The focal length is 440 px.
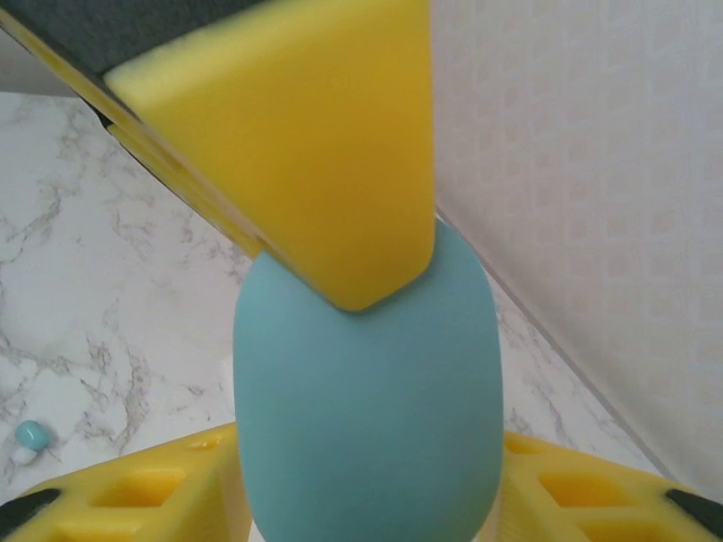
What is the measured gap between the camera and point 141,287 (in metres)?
0.418

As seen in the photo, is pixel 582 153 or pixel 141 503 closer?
pixel 141 503

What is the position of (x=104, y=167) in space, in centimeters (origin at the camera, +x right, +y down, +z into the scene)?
(-30.2, -12.1, 51.1)

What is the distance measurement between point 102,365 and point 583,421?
19.47 inches

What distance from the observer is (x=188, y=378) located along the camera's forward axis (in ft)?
1.221

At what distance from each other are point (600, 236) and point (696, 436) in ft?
0.807

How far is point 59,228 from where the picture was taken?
0.430 meters

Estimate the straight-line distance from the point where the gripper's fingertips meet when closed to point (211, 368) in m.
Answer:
0.326

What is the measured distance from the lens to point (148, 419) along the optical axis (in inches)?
13.31

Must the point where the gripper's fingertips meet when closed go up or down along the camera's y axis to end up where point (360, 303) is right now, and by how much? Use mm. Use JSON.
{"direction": "up", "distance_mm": 31}

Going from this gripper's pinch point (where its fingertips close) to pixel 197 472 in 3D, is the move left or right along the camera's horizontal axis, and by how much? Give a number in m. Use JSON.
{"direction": "left", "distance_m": 0.027}

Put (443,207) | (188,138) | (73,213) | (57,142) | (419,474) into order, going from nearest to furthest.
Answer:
(188,138)
(419,474)
(73,213)
(57,142)
(443,207)

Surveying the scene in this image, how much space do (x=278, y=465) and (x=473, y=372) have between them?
0.108ft

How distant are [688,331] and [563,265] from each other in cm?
15.9

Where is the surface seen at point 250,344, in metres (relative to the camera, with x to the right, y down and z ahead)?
(-0.017, 0.011, 0.065)

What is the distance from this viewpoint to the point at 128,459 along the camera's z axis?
0.073 meters

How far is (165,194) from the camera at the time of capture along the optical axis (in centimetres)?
51.6

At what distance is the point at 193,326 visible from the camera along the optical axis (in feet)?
1.342

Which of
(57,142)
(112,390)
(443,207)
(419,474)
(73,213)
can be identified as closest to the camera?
(419,474)

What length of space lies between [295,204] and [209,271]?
0.437 metres

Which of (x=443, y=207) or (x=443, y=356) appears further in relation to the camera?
(x=443, y=207)

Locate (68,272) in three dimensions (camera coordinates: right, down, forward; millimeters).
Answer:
(-270, 2, 401)

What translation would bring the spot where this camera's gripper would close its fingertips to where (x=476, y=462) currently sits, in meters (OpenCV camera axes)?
(0.017, -0.005, -0.024)

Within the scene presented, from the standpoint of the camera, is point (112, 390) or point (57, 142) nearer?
point (112, 390)

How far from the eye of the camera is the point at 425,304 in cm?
6.8

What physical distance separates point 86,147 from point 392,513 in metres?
0.598

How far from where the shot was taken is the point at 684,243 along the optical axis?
0.465 metres
